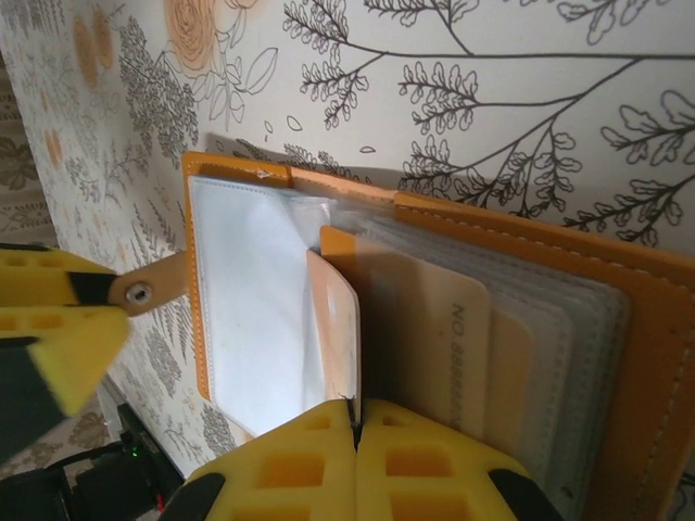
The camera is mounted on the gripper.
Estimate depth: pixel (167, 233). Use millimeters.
221 millimeters
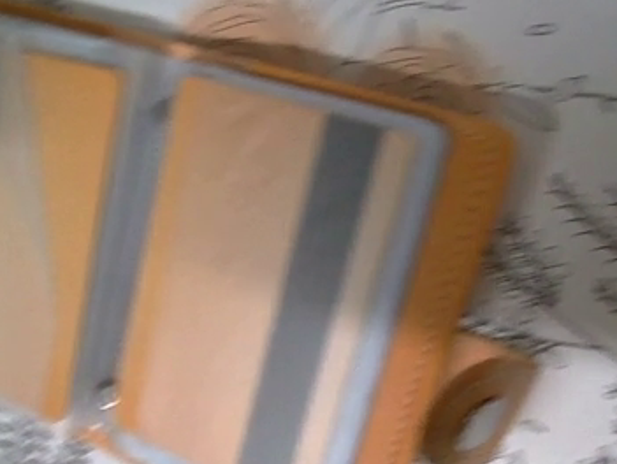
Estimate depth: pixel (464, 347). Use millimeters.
137 millimeters
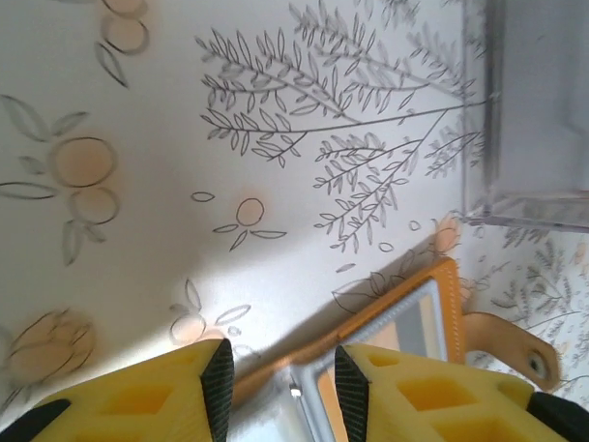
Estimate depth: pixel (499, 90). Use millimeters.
145 millimeters
